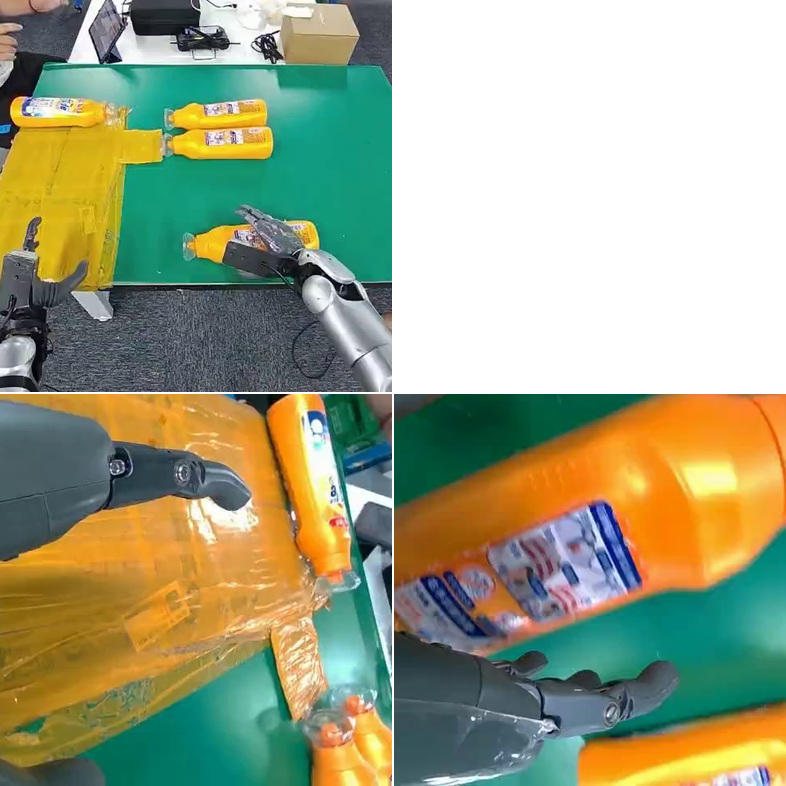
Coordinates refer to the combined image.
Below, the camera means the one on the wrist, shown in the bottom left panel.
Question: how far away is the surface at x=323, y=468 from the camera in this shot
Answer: ~19.9 inches

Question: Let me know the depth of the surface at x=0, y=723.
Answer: ~7.4 inches

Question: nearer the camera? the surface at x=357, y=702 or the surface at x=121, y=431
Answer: the surface at x=121, y=431

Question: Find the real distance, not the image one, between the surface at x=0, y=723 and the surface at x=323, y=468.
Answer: ~19.4 inches

